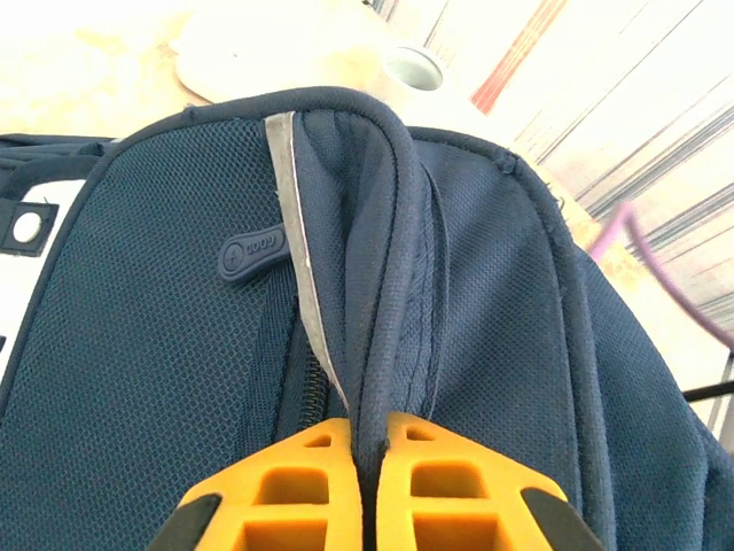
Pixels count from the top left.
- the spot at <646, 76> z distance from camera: 48.6 cm
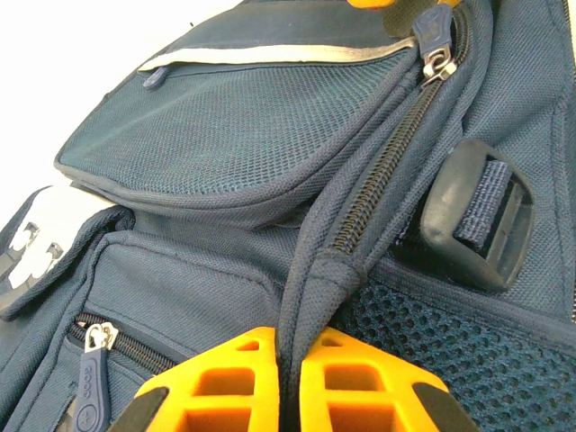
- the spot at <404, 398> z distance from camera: 5.9 cm
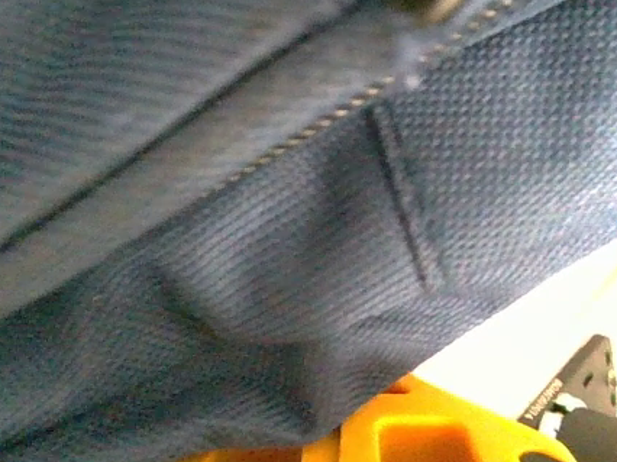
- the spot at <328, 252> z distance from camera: 6.3 cm
